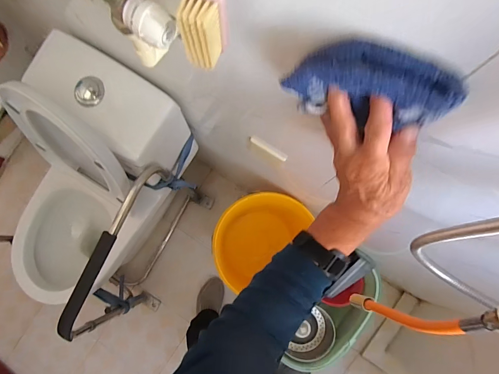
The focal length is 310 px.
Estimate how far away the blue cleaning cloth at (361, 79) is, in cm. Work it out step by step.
Opposite edges: (301, 60), (447, 114)
Actual span ≈ 13.9 cm
Span in pixels = √((447 − 301)² + (114 − 60)²) = 156 px
Distance = focal length × actual span ÷ span in pixels = 310 × 13.9 ÷ 156 = 27.6 cm
